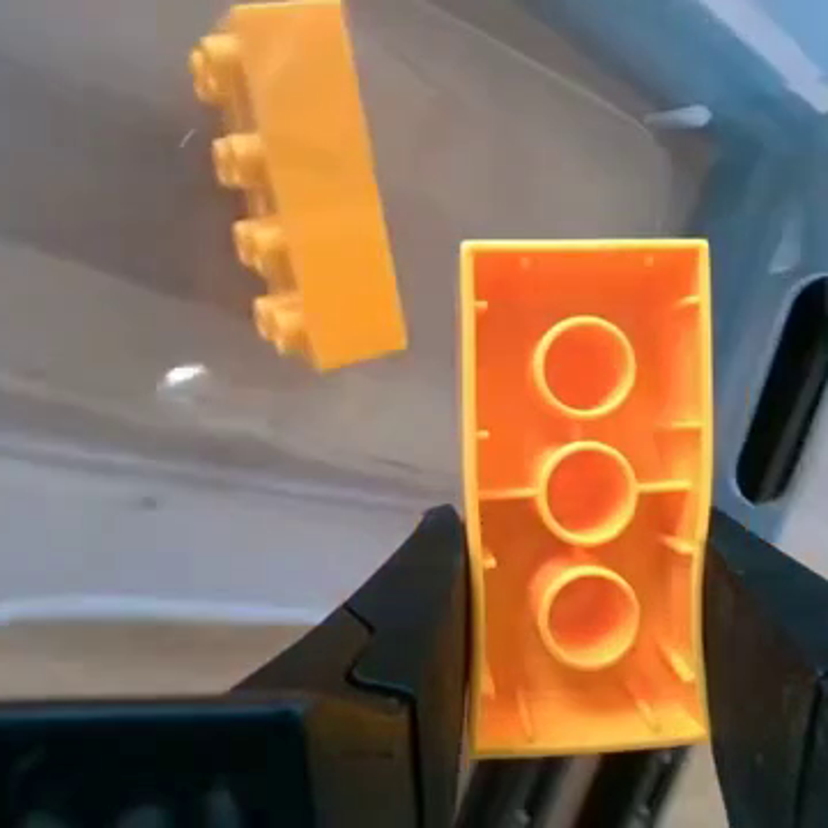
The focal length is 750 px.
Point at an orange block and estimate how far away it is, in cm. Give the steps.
Pixel: (587, 330)
Endpoints: (583, 242), (593, 750)
Span in pixels = sqrt((593 - 583)^2 + (750 - 242)^2) = 508 px
Real span: about 6.1 cm
Distance from the camera = focal length * real span / span in pixels = 750 * 6.1 / 508 = 9.0 cm
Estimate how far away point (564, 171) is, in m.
0.20
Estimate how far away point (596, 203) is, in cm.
21.0
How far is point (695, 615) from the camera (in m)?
0.09
